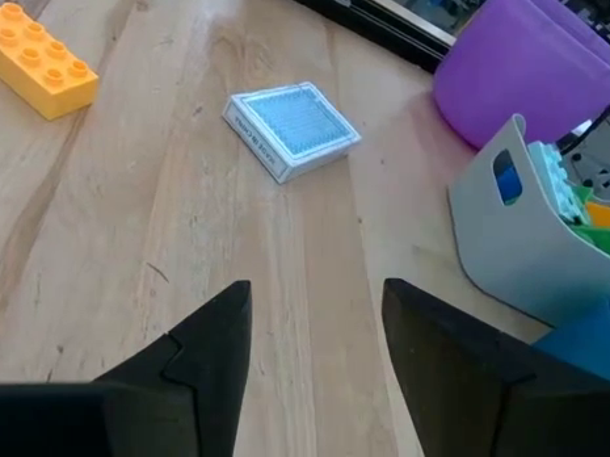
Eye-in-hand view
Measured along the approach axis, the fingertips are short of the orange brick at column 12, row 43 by 14 centimeters.
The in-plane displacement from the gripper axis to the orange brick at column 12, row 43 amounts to 15 centimeters to the left and 7 centimeters up.
